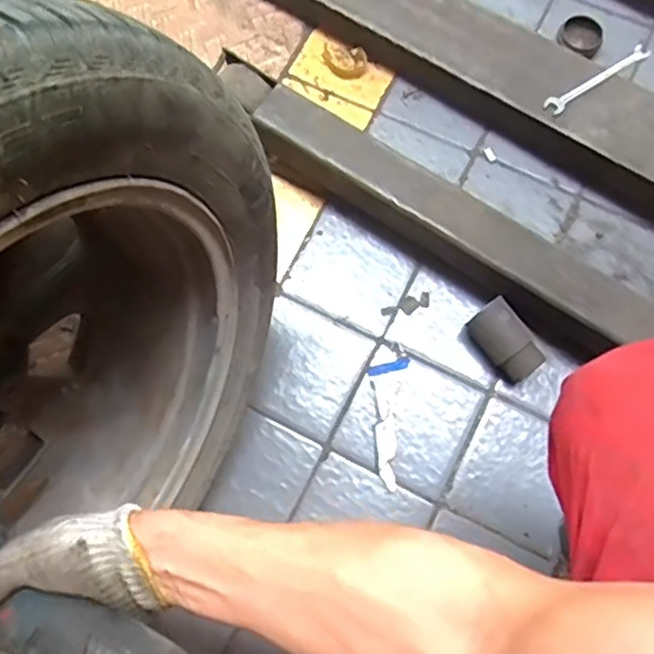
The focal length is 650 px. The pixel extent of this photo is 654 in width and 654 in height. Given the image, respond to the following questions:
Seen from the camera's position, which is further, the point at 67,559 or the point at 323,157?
the point at 323,157

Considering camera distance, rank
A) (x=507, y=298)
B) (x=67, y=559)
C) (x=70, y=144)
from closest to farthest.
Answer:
(x=70, y=144) → (x=67, y=559) → (x=507, y=298)

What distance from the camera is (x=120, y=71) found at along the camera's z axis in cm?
36.3

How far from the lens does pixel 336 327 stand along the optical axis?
0.866 meters

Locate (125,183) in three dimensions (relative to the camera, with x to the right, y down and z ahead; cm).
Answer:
(-12.8, -9.1, 41.3)

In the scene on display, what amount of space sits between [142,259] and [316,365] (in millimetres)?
307

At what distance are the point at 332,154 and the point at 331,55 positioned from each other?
0.240m

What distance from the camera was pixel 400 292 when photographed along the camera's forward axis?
34.32 inches

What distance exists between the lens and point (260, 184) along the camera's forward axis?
0.561 meters

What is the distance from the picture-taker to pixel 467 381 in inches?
33.06

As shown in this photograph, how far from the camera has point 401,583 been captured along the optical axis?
1.215 ft

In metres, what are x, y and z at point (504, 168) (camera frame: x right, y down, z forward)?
(0.251, -0.224, 0.917)

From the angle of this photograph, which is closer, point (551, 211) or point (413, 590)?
point (413, 590)

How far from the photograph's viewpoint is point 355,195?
85.1cm

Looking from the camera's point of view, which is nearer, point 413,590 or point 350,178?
point 413,590

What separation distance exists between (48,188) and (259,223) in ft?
0.831

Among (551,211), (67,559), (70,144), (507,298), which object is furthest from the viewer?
(551,211)

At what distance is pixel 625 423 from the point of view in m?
0.397

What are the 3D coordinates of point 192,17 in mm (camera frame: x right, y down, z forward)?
(-207, -477, 1000)

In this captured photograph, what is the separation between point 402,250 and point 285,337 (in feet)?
0.657

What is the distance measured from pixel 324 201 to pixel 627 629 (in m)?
0.715

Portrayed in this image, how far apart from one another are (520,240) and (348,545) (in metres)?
0.510

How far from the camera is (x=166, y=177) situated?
445mm
